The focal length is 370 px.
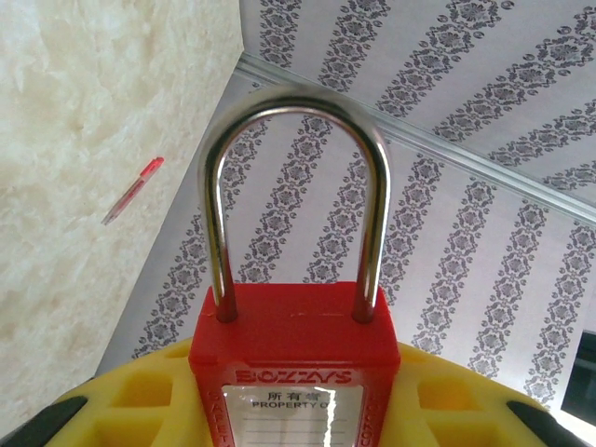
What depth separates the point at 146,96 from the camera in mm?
439

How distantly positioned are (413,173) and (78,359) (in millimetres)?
736

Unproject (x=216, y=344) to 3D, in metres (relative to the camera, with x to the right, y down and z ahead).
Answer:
(-0.016, 0.025, 0.079)

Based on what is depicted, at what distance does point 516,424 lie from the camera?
62 millimetres

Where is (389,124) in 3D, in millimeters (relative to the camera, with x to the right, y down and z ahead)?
(216, -225, 806)

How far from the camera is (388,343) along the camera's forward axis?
79 millimetres

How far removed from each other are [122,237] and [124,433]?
52.6cm

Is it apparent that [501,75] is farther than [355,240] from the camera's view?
No

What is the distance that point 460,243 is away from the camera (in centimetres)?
81.7

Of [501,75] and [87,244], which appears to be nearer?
[87,244]

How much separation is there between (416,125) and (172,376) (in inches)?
32.14

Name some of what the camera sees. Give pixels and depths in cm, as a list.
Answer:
- padlock (297, 358): 7.6 cm

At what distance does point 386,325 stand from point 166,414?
49 mm

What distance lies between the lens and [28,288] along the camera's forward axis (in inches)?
14.24

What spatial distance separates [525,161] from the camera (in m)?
0.76

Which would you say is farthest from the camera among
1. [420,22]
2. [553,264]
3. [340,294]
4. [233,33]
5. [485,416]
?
[553,264]

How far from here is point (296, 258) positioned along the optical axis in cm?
78.8

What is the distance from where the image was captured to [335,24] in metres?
0.60
